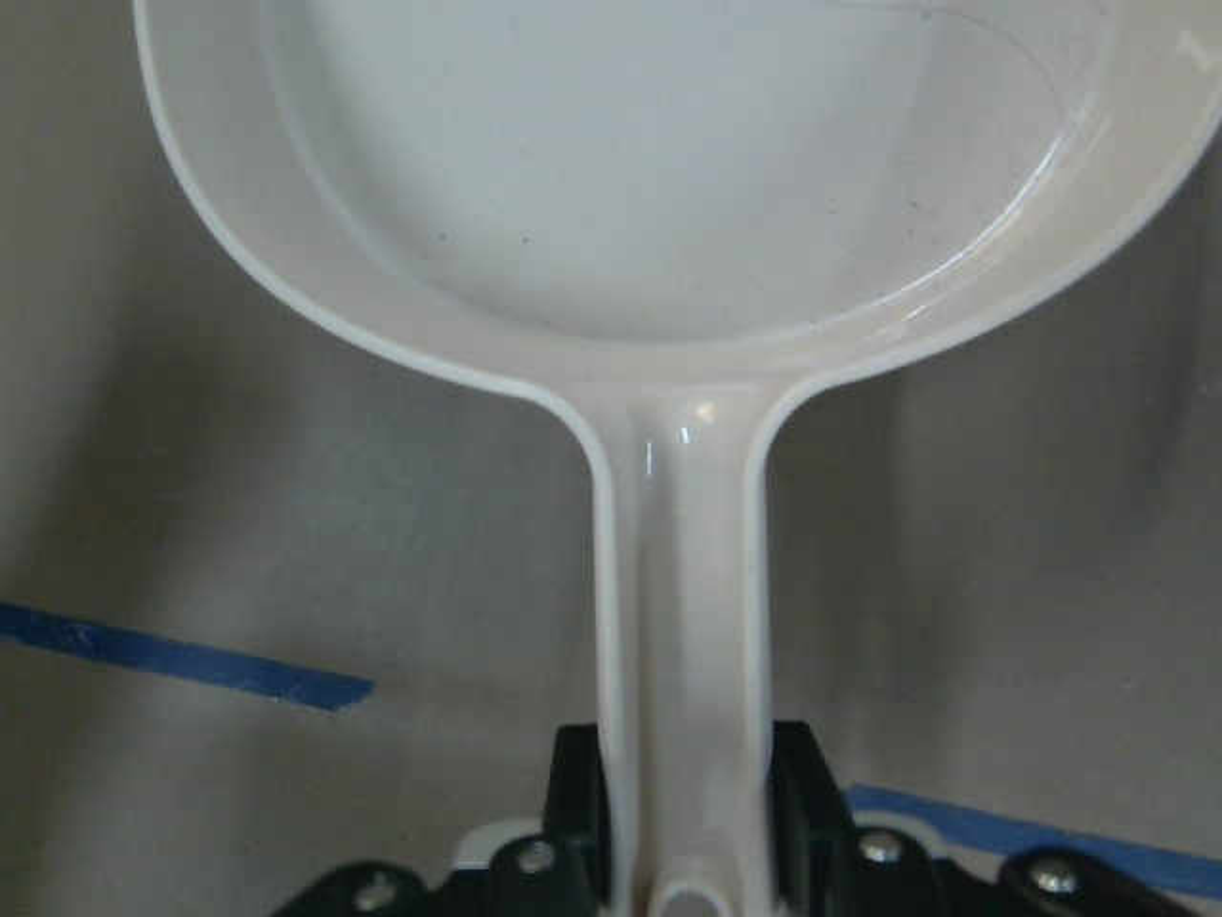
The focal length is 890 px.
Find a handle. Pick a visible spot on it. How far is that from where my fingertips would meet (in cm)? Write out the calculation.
Where the fingertips would meet: pixel (680, 778), depth ~ 16.0 cm
Handle: pixel (676, 453), depth ~ 16.4 cm
Forward = object depth - fingertip depth = 16.4 - 16.0 = 0.4 cm
Right of the fingertips ~ 0.0 cm
Down from the fingertips ~ -5.9 cm
Total distance = sqrt(forward**2 + right**2 + down**2) = sqrt(0.4**2 + 0.0**2 + (-5.9)**2) = 5.9 cm
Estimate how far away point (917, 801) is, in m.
0.237
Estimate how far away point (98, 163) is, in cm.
25.5
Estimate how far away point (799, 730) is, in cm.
15.3
